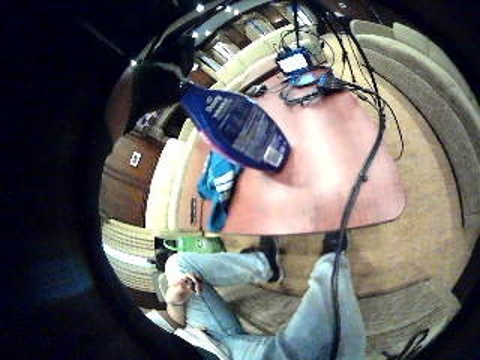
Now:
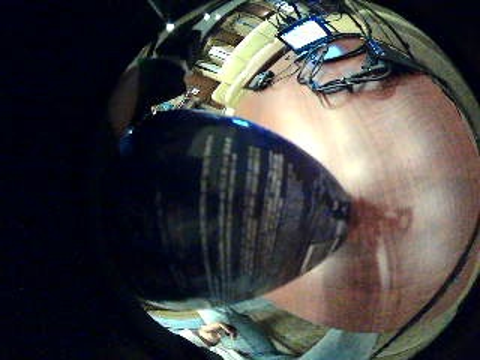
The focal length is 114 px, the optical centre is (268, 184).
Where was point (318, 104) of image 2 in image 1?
[285, 111]
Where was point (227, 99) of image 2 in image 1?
hidden
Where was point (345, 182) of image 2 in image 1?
[289, 142]
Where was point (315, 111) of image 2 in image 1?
[282, 115]
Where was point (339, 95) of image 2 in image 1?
[296, 106]
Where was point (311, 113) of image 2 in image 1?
[280, 114]
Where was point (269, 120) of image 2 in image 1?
hidden
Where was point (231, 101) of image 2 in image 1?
hidden
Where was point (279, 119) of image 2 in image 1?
hidden
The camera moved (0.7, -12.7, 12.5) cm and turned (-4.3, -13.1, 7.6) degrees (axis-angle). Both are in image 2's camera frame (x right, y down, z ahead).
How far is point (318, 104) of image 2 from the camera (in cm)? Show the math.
In image 1: (285, 111)
Lens distortion: too large to triangulate
Depth ≈ 14.5 cm
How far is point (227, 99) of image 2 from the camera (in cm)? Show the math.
In image 1: hidden, so can't triangulate
Depth ≈ 106.3 cm
